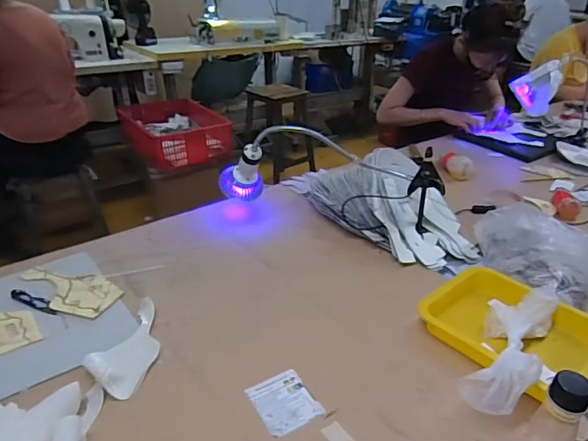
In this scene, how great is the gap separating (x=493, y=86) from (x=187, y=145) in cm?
130.3

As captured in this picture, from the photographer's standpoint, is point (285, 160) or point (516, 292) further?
point (285, 160)

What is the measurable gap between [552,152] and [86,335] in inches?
52.57

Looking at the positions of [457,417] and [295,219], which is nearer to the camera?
[457,417]

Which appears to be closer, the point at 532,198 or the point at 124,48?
the point at 532,198

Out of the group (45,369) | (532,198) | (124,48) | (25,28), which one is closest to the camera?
(45,369)

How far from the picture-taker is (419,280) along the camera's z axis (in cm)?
81.9

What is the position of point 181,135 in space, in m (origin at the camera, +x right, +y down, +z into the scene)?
(-0.477, -0.366, 2.117)

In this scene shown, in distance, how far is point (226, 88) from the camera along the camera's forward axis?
2730mm

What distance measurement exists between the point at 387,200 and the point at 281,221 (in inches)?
9.40

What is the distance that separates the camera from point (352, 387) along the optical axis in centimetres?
61.5

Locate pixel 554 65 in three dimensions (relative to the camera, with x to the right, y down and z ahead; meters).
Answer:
(0.762, -0.455, 1.320)

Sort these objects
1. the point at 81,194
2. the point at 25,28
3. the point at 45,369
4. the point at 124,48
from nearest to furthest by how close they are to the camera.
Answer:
1. the point at 45,369
2. the point at 25,28
3. the point at 81,194
4. the point at 124,48

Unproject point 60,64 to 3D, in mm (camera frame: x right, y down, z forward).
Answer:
(-863, -579, 1890)

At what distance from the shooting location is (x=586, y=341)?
64.0cm

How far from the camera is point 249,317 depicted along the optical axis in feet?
2.469

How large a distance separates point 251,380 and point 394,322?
0.237 meters

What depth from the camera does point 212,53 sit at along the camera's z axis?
8.524ft

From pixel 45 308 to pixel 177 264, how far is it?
8.30 inches

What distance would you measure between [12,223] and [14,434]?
1854 mm

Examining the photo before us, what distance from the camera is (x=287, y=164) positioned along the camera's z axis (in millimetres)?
2665

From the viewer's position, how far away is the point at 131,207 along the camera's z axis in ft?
7.656

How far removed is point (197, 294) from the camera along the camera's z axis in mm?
799
